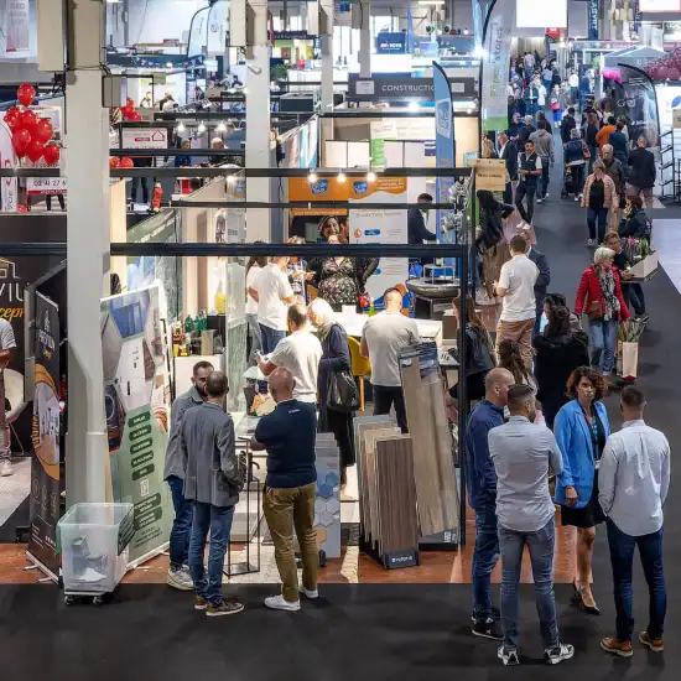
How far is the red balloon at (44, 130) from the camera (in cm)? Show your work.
Edge pixels: (43, 118), (43, 143)
Actual size ≈ 32.1 cm
Size in the image = 143 - 118 = 25 px
Focal length ≈ 1390 px
Distance = focal length * actual size / size in the image = 1390 * 32.1 / 25 = 1784.8 cm
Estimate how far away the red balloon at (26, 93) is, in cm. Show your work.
Edge pixels: (26, 83), (26, 107)
Actual size ≈ 33.0 cm
Size in the image = 107 - 83 = 24 px
Distance = focal length * actual size / size in the image = 1390 * 33.0 / 24 = 1911.2 cm
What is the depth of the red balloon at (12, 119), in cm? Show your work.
Edge pixels: (12, 106), (12, 130)
Actual size ≈ 30.9 cm
Size in the image = 130 - 106 = 24 px
Distance = focal length * actual size / size in the image = 1390 * 30.9 / 24 = 1789.6 cm
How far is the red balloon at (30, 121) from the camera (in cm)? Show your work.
Edge pixels: (30, 109), (30, 134)
Actual size ≈ 32.0 cm
Size in the image = 134 - 109 = 25 px
Distance = focal length * actual size / size in the image = 1390 * 32.0 / 25 = 1779.2 cm
